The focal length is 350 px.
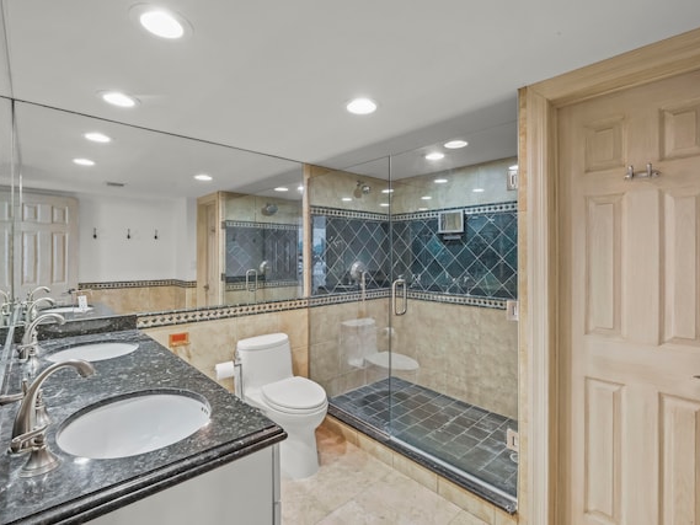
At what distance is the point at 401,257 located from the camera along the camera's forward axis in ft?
10.4

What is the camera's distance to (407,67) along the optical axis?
4.68ft

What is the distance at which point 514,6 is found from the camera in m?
1.08

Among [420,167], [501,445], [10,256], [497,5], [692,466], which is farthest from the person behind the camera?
[420,167]

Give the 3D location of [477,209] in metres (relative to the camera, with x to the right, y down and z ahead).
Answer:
(1.06, -0.43, 2.86)

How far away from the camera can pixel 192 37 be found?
1.24 metres

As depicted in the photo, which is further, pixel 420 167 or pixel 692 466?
pixel 420 167

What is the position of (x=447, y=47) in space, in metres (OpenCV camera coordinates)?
(0.36, -0.80, 1.29)

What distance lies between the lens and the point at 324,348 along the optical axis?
3.09 meters

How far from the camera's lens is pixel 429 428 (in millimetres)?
2601

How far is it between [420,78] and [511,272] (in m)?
1.72

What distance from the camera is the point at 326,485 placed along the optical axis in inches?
83.5

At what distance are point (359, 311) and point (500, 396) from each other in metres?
1.35

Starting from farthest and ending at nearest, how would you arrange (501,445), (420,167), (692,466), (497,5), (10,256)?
(420,167)
(501,445)
(10,256)
(692,466)
(497,5)

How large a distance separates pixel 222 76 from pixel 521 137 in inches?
54.1

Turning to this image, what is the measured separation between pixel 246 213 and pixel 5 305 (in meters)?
1.57

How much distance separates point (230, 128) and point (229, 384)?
1766mm

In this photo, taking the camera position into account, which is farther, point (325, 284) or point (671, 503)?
point (325, 284)

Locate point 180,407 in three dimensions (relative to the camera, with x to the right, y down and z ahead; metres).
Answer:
(-0.61, 0.53, 1.28)

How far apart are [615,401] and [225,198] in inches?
106

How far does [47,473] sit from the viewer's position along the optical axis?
0.83 m

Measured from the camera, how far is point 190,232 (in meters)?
2.46

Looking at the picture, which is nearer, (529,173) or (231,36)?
(231,36)
